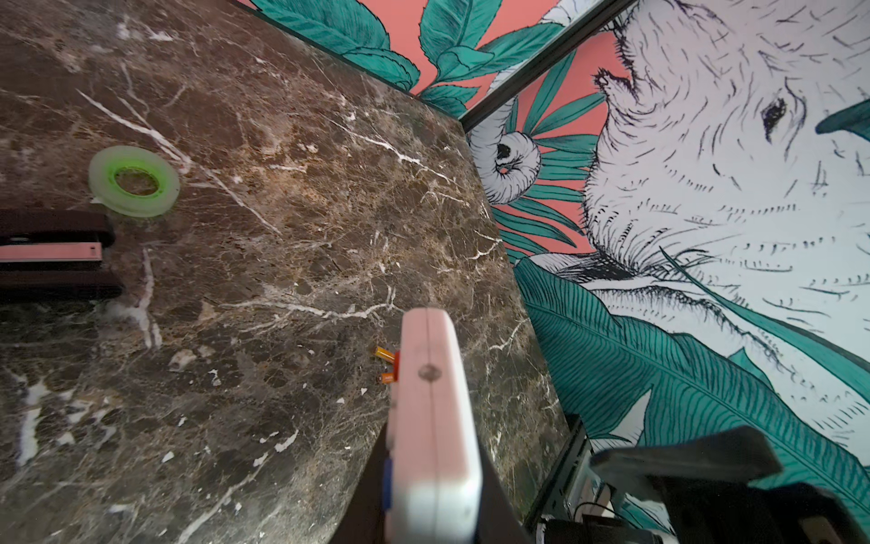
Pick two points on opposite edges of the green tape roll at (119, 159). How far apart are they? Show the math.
Real span ≈ 5.1 cm
Opposite edges: (123, 214), (143, 149)
Span in the image = √((143 − 123)² + (214 − 149)²) = 68 px
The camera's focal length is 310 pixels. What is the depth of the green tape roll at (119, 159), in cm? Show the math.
Distance = focal length × real span ÷ span in the image = 310 × 5.1 ÷ 68 = 23.2 cm
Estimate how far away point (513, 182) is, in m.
0.765
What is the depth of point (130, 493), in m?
0.188
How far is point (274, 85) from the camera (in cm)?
37.3
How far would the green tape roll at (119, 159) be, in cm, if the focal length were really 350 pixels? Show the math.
Distance = focal length × real span ÷ span in the image = 350 × 5.1 ÷ 68 = 26.2 cm
